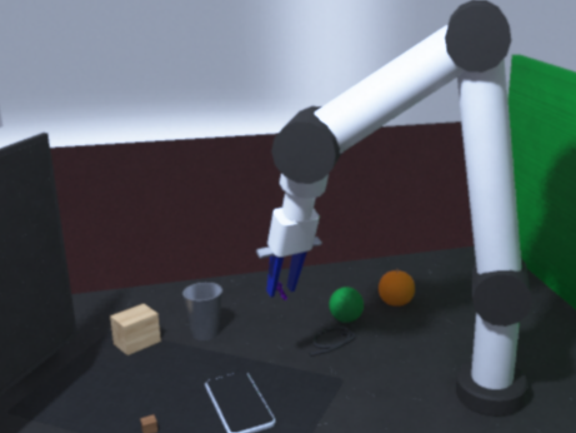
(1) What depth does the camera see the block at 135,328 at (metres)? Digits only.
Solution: 1.26
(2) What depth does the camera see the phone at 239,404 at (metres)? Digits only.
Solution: 1.11
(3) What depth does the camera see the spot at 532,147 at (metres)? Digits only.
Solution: 1.45
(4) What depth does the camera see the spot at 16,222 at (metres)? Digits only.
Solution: 1.00
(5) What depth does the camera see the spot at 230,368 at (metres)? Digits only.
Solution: 1.21
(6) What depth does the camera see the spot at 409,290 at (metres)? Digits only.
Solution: 1.36
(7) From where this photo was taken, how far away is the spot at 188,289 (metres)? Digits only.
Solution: 1.31
